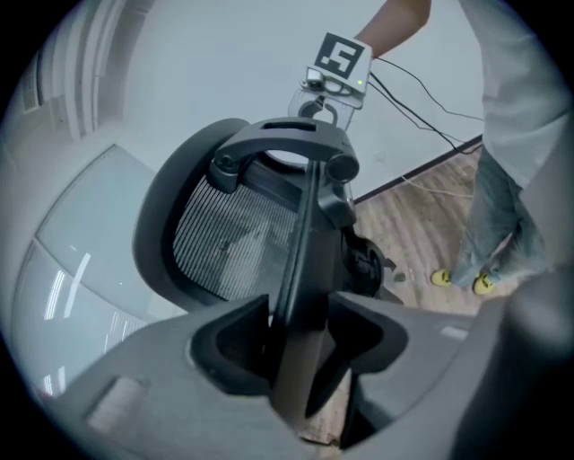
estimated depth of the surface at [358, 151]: 100.9 centimetres.
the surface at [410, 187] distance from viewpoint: 109.5 centimetres.
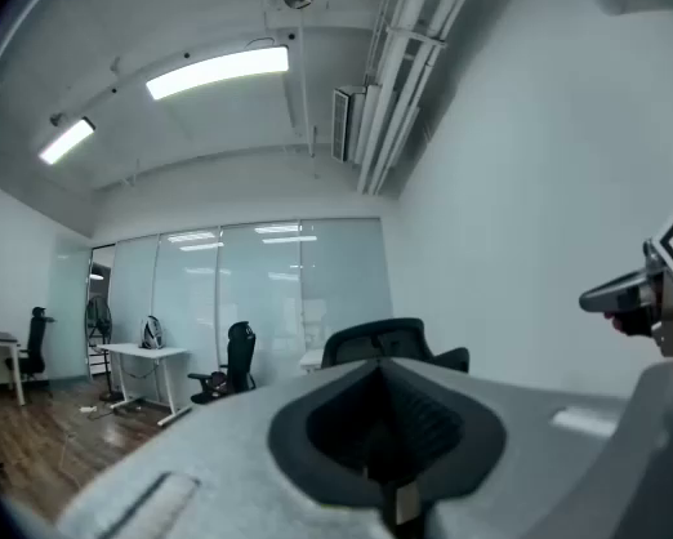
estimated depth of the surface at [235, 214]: 287.1 centimetres.
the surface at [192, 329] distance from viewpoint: 250.4 centimetres.
